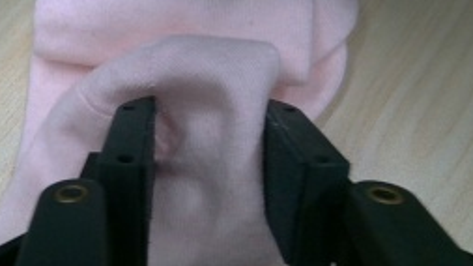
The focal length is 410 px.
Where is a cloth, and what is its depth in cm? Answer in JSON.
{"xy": [255, 57], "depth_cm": 9.0}
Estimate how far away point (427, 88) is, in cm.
12.7
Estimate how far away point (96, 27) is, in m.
0.104
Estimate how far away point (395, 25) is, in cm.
13.4
